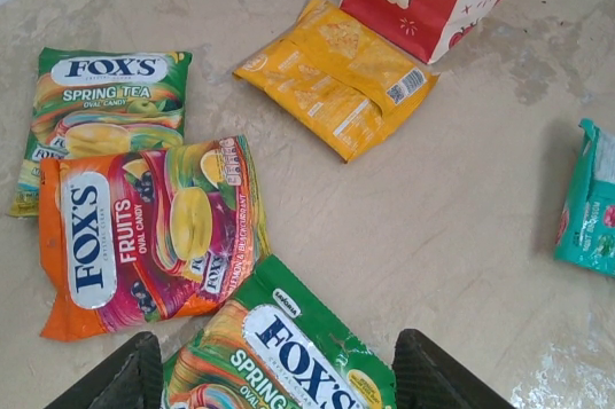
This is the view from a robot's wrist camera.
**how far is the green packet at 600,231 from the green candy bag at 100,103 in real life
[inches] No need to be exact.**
Roughly 16 inches.

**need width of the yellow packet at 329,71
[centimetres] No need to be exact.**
About 13 centimetres.

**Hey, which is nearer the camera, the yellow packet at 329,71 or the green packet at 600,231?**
Should be the green packet.

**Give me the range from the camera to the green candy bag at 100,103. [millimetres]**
367 millimetres.

